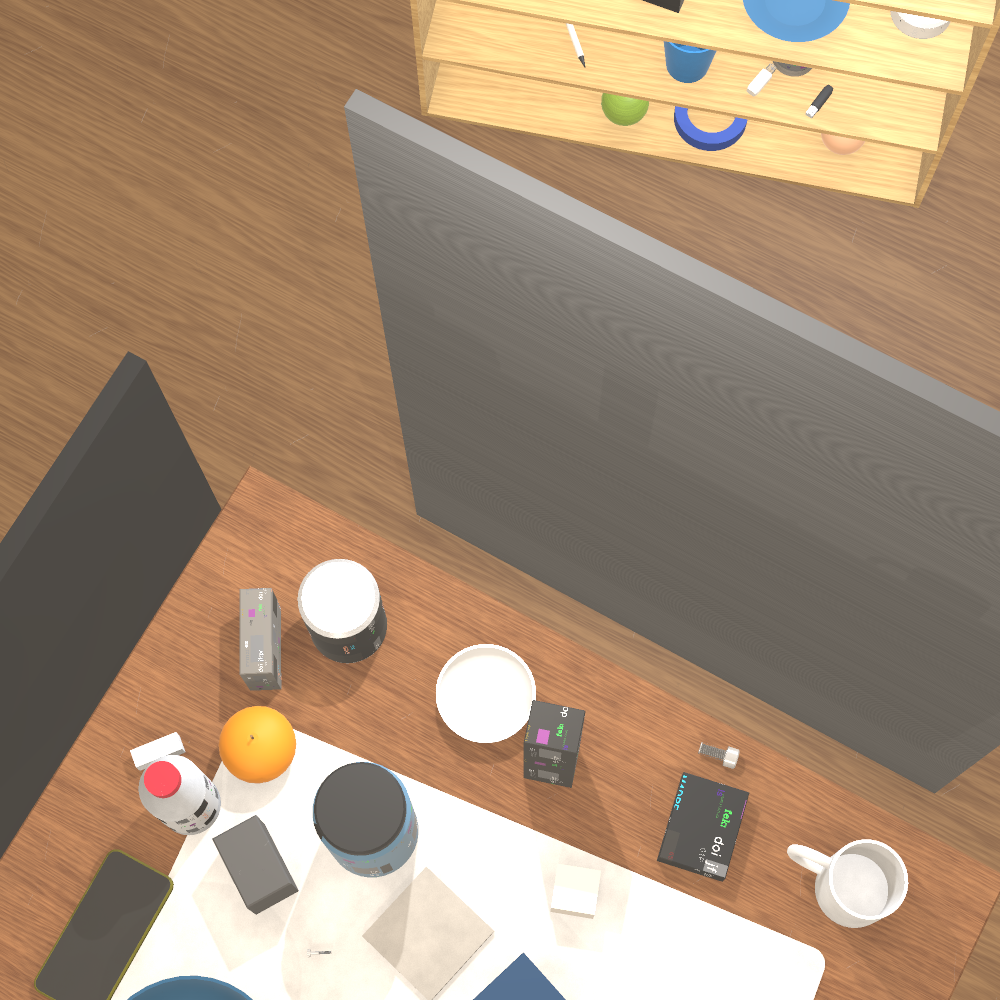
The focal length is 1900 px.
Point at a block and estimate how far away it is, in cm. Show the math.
Pixel: (255, 865)
Edge pixels: (235, 826), (275, 903)
Span in pixels = √((275 - 235)² + (903 - 826)²) = 87 px
Real span ≈ 7.8 cm
Depth = focal length × real span / span in pixels = 1900 × 7.8 / 87 = 170.3 cm
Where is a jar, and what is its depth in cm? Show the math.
Pixel: (366, 819)
Edge pixels: (322, 841), (409, 798)
Span in pixels = √((409 - 322)² + (841 - 798)²) = 97 px
Real span ≈ 8.1 cm
Depth = focal length × real span / span in pixels = 1900 × 8.1 / 97 = 158.7 cm
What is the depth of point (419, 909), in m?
1.726
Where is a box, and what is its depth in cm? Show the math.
Pixel: (552, 743)
Edge pixels: (524, 738), (578, 749)
Span in pixels = √((578 - 524)² + (749 - 738)²) = 55 px
Real span ≈ 4.6 cm
Depth = focal length × real span / span in pixels = 1900 × 4.6 / 55 = 158.9 cm
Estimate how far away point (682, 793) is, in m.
1.737
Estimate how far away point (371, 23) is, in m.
3.034
